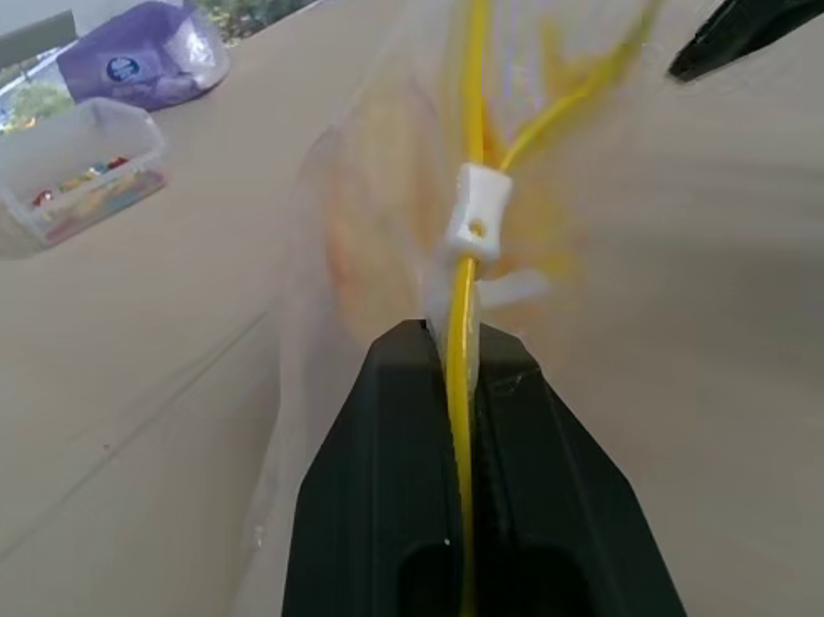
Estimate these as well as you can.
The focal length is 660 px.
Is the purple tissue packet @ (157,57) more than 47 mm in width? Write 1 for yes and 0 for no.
1
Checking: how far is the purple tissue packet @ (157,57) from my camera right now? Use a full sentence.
The estimated depth of the purple tissue packet @ (157,57) from the camera is 48 cm.
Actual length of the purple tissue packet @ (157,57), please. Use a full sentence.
At its longest, the purple tissue packet @ (157,57) measures roughly 12 cm.
